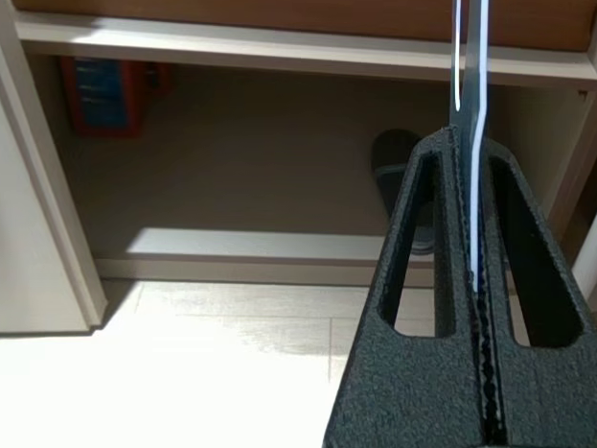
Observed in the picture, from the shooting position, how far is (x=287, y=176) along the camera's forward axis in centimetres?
111.5

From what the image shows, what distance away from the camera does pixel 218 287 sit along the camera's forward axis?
40.48 inches

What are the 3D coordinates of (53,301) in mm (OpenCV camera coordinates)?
(-330, 104, 918)

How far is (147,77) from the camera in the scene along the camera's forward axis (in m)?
1.20

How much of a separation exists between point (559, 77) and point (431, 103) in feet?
1.74

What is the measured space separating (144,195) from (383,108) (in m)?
0.48

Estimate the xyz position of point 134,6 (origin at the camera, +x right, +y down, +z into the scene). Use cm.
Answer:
(-19.1, -25.7, 75.3)

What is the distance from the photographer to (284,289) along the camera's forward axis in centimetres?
102.3

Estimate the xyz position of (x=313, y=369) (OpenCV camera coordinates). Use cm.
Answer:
(2.5, 21.2, 92.6)

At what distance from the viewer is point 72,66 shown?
42.10 inches

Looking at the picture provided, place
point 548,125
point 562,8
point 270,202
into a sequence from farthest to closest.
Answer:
point 270,202, point 548,125, point 562,8

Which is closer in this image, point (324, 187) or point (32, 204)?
point (32, 204)

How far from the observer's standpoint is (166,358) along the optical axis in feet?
3.10

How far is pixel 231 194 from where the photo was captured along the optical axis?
109.0cm

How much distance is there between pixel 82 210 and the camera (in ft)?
3.48

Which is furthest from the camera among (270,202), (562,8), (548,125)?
(270,202)

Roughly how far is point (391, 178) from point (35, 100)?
0.56 m

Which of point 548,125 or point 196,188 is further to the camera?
point 196,188

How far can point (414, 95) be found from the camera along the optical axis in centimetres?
125.0

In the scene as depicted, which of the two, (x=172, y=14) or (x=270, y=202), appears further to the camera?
(x=270, y=202)

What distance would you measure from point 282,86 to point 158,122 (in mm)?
252

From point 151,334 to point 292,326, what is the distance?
206 millimetres

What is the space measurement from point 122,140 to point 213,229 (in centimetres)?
27.2
